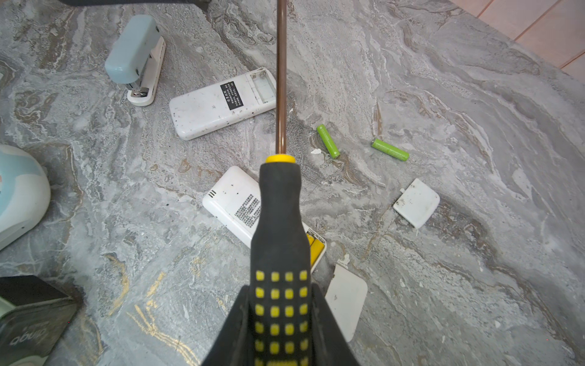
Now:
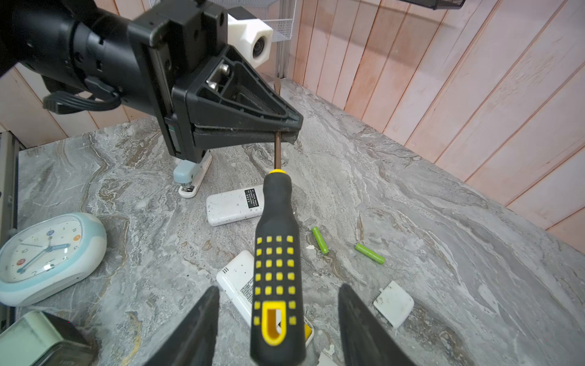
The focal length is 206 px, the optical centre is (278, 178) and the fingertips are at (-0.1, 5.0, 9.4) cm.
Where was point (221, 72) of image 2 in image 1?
out of view
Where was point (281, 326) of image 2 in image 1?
out of view
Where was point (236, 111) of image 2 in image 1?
out of view
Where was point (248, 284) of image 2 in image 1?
[243, 206]
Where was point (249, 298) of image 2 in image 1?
[247, 223]
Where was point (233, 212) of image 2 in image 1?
[209, 118]
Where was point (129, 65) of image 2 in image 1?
out of view
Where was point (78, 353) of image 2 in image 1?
[48, 311]
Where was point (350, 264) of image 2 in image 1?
[365, 166]
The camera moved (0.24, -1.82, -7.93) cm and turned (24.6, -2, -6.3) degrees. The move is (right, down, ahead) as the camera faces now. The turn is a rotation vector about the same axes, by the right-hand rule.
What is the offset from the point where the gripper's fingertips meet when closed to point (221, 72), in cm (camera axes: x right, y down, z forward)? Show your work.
Match in image 1: out of view, so can't triangulate
Estimated depth ≈ 15.0 cm
Right of the camera ≈ -4.1 cm
Down from the camera ≈ -7.3 cm
Offset = (right, down, depth) − fingertips = (-4.1, -7.3, 15.0) − (-0.1, 5.0, 9.4) = (-4.0, -12.3, 5.6) cm
Between the fingers? no
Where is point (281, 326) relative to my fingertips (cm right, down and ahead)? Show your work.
Match in image 1: out of view, so can't triangulate
Estimated depth ≈ 8.7 cm
Right of the camera ≈ 0.1 cm
Down from the camera ≈ 5.8 cm
Offset = (right, down, depth) − fingertips = (0.1, 5.8, 8.7) − (-0.1, 5.0, 9.4) = (0.2, 0.8, -0.7) cm
Between the fingers? yes
